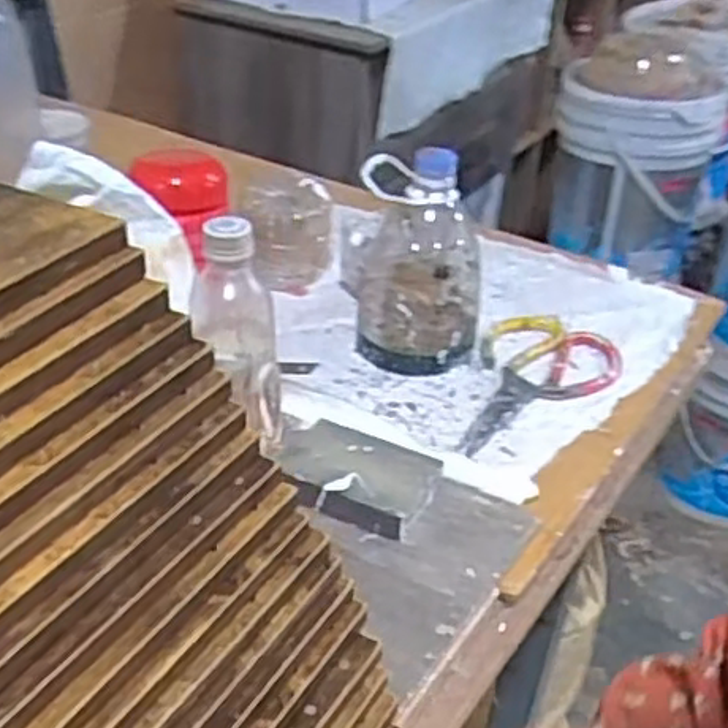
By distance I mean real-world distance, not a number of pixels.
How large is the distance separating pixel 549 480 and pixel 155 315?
36.7 cm

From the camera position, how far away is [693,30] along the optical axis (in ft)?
6.144

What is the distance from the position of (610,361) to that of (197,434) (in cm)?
49.5

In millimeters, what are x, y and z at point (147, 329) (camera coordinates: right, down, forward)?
(-94, -13, 413)

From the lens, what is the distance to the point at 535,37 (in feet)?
6.346

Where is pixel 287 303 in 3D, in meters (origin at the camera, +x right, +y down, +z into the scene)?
(-0.072, -0.053, 0.893)

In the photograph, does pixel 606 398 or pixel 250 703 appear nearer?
pixel 250 703

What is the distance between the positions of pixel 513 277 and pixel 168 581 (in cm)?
63.6

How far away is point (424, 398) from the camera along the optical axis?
76.6 centimetres

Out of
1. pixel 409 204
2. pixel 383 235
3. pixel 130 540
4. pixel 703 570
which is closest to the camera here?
pixel 130 540

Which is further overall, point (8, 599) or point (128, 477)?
point (128, 477)

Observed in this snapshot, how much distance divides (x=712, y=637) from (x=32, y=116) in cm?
84.7

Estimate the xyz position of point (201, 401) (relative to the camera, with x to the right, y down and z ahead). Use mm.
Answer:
(-73, 18, 422)

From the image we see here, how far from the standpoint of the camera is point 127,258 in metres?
0.415

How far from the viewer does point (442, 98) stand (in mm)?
1734

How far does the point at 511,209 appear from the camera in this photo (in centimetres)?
266.8

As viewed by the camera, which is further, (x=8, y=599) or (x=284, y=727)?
(x=284, y=727)

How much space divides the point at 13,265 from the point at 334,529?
0.301m

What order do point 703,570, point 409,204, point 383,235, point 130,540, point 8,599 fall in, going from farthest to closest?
point 703,570, point 383,235, point 409,204, point 130,540, point 8,599

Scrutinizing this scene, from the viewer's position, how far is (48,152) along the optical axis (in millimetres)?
725

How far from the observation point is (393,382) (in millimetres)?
785

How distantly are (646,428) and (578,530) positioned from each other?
139 millimetres

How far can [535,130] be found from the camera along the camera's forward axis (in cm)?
246.3
